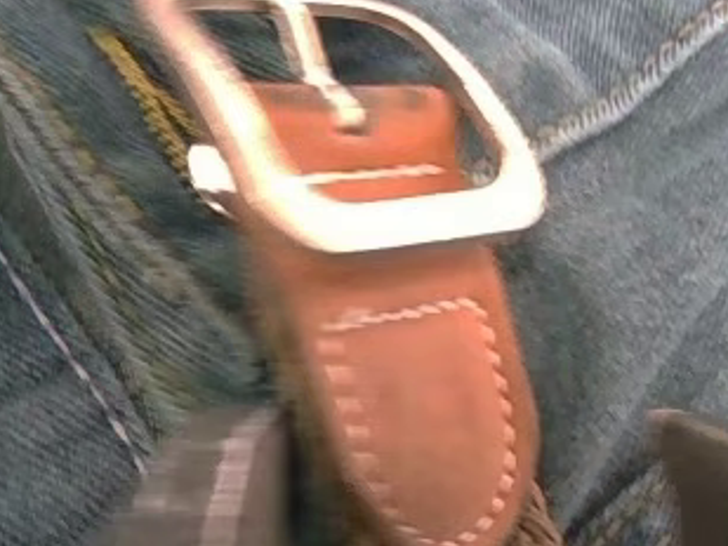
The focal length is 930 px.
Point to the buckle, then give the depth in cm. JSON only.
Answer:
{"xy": [349, 114], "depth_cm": 10.8}

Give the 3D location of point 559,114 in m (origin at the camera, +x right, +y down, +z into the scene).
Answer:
(0.029, -0.023, 0.135)

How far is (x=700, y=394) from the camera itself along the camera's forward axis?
126mm

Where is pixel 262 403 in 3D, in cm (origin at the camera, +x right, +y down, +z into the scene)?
(-1.1, 1.4, 10.1)

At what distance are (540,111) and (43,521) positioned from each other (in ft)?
0.280

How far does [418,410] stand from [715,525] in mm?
32

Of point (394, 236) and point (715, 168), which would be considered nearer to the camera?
point (394, 236)

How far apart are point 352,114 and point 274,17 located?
0.022 meters

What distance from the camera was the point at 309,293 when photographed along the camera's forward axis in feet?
0.321

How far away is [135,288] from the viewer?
10.7 centimetres

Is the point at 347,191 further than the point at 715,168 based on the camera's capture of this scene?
No

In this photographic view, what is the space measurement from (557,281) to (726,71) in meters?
0.053

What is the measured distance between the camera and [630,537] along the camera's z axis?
4.48 inches

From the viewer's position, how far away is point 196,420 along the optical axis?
8.4 cm

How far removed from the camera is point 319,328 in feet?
0.320

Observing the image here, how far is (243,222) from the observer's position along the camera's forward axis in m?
0.099

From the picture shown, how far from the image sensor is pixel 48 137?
0.107m
